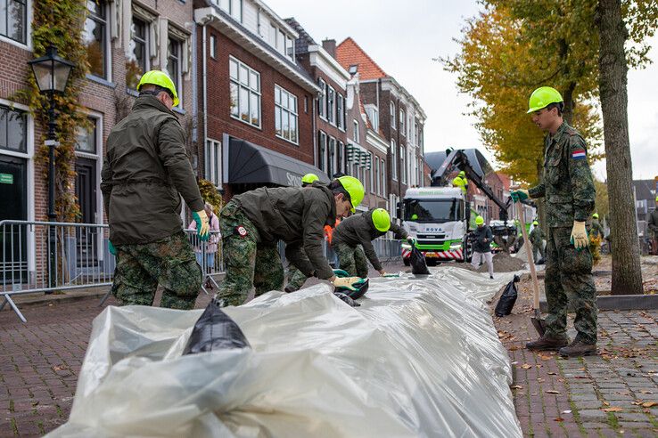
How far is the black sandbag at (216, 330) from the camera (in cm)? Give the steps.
Edge pixels: (184, 346), (250, 346)
Physical span ≈ 20.4 cm
Span in pixels = 250 − 184 = 66 px
Focal length ≈ 700 px
Distance = focal length × physical span / span in pixels = 700 × 20.4 / 66 = 216.4 cm
